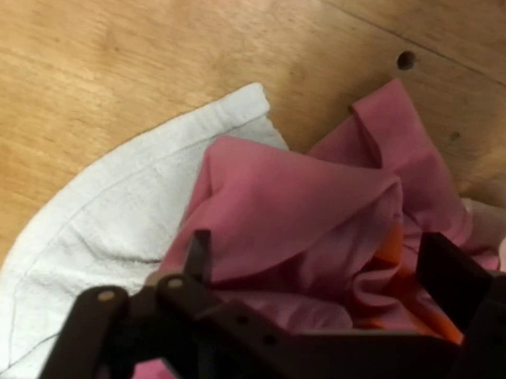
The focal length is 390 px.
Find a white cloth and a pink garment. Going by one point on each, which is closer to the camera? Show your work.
White cloth: pixel (92, 242), depth ≈ 22.0 cm
Pink garment: pixel (317, 217), depth ≈ 17.6 cm
Comparison: 17.6 < 22.0
Answer: pink garment
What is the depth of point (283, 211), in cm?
17.7
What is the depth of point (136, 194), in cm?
21.3
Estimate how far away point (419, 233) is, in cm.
19.7
